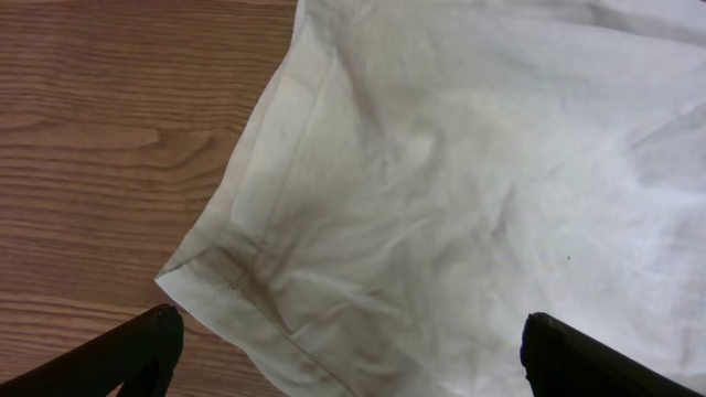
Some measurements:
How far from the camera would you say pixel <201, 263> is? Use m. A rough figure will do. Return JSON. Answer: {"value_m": 0.24}
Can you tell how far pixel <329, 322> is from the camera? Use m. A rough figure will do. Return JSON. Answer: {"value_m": 0.24}
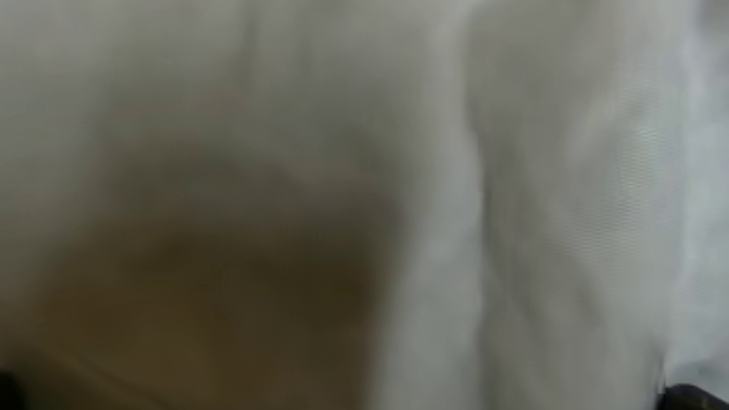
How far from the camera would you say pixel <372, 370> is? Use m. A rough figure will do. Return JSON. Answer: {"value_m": 0.11}
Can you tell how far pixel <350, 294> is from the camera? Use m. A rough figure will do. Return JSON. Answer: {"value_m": 0.11}
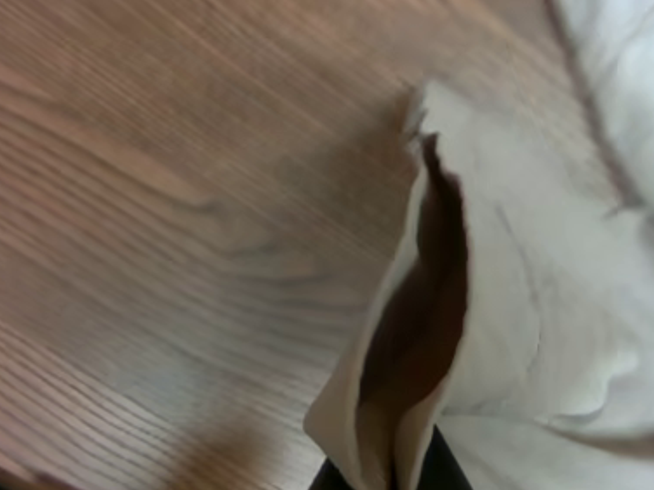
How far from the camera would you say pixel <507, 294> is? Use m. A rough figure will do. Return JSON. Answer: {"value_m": 0.26}
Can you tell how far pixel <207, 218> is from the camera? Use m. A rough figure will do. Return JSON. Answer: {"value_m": 0.31}
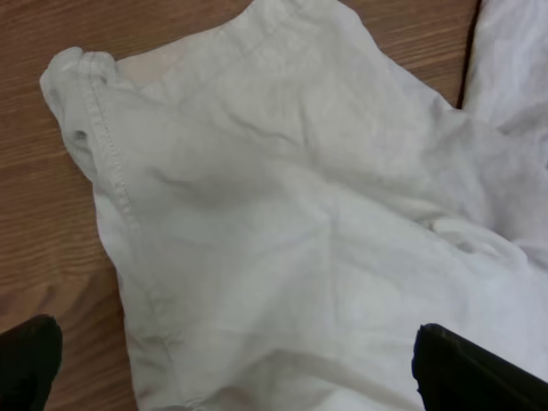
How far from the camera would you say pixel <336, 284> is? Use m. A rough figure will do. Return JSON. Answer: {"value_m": 0.27}
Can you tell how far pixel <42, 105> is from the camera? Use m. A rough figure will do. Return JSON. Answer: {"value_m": 0.26}
